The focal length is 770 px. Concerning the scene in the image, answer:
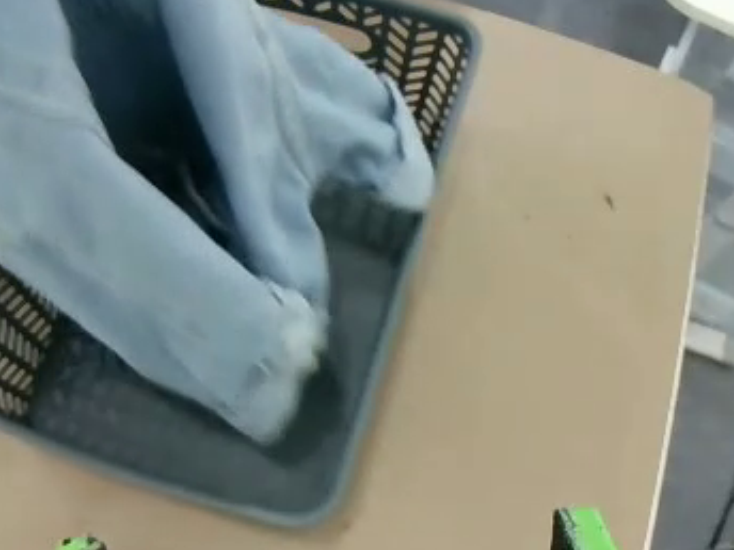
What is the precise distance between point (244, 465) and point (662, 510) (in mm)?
1106

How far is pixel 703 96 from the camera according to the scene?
22.84 inches

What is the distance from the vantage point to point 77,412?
18.02 inches

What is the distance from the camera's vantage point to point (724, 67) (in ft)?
5.438

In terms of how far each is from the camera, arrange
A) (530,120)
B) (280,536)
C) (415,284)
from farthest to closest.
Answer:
1. (530,120)
2. (415,284)
3. (280,536)

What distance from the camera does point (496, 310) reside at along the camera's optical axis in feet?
1.630

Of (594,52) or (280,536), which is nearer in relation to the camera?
(280,536)

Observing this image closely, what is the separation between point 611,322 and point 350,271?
17.5 cm

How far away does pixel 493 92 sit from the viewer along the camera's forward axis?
1.858 ft

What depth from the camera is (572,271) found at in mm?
510

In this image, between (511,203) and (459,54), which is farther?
(511,203)

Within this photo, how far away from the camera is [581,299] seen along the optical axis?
50.2 cm

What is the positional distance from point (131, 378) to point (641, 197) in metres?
0.371

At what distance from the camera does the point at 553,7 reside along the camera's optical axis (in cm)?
176.0

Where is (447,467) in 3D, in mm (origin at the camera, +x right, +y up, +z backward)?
(47, -116, -456)

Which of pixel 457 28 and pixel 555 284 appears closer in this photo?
pixel 457 28

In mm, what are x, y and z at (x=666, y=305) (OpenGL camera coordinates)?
(204, -19, -502)

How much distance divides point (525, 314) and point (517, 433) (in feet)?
0.262

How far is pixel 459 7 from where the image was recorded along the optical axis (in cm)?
59.5

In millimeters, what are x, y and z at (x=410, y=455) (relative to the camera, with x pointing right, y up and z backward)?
(25, -108, -459)

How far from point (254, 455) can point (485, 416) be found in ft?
0.469

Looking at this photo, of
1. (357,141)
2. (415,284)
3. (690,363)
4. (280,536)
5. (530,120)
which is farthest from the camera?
(690,363)

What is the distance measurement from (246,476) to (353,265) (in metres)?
0.150
